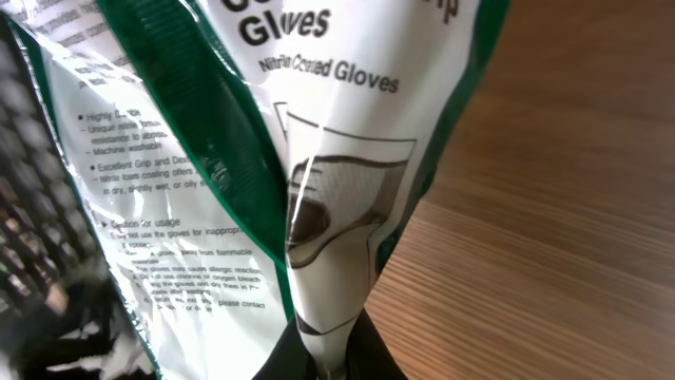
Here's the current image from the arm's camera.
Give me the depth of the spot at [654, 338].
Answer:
~15.7cm
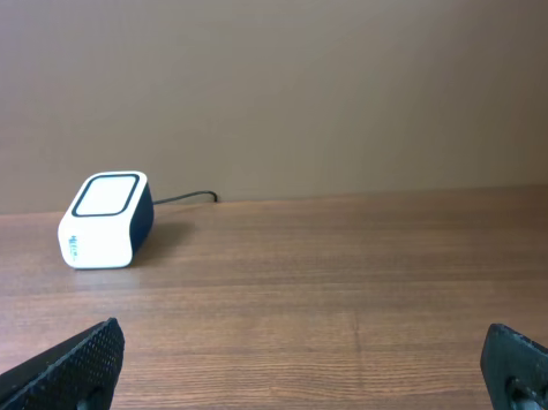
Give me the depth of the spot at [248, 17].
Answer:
~52.5cm
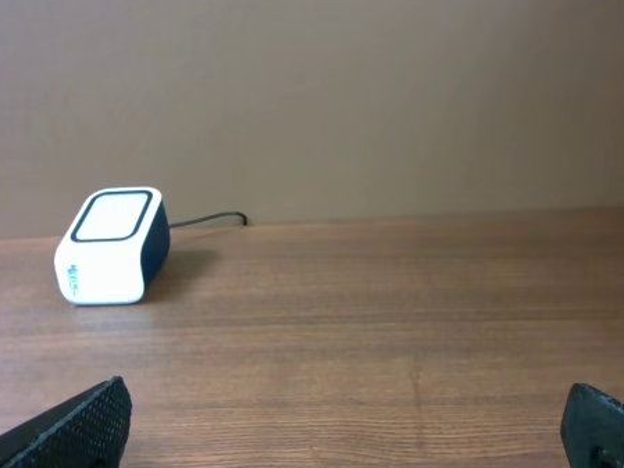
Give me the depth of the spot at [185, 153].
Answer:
~60.6cm
